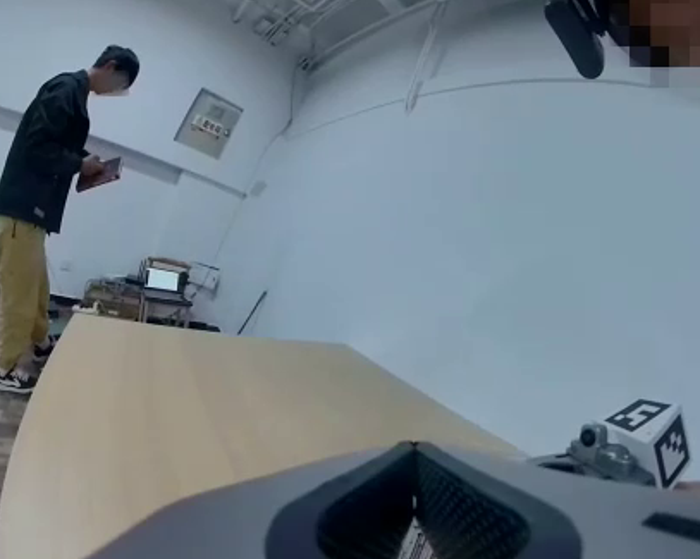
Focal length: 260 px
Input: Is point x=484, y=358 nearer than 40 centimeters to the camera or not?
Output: No.
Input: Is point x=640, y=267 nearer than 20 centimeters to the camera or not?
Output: No.
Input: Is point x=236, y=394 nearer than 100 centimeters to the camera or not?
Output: Yes.
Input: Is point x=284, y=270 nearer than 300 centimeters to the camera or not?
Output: Yes.
